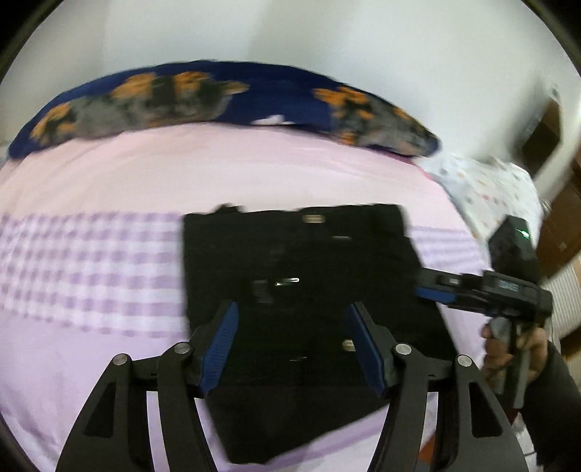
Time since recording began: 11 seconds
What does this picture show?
A black garment lies on a pink and checked cloth surface, with a gripper's jaws in front of it and a hand holding another black gripper device at the right.
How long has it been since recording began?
It has been 11 seconds since recording began.
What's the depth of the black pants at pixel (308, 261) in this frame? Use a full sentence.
The image puts the black pants at pixel (308, 261) at a depth of 8.5 inches.
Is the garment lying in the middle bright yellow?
No, the garment in the middle is black.
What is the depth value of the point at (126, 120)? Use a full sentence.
The distance from the camera to the point at (126, 120) comes out to 10.2 inches.
